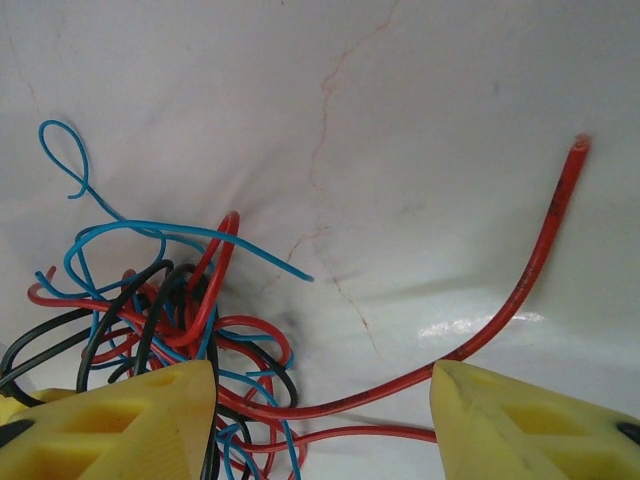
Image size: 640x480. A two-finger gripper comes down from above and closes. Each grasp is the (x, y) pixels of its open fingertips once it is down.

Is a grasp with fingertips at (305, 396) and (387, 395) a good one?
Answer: No

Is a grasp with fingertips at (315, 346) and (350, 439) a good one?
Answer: Yes

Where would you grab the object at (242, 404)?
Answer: [[318, 367], [345, 424]]

